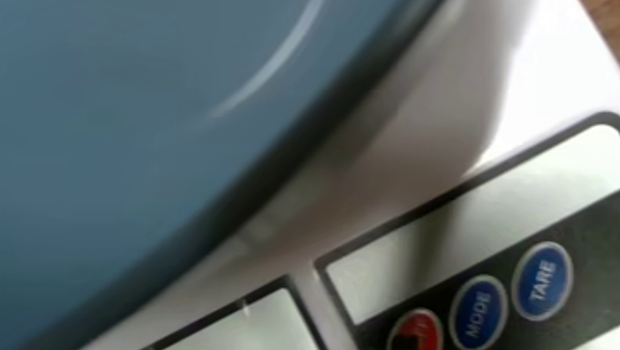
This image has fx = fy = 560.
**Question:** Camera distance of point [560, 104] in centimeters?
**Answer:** 11

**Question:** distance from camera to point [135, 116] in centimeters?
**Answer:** 12

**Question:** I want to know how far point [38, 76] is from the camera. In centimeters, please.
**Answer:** 12

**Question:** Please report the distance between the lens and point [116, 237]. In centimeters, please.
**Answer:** 11

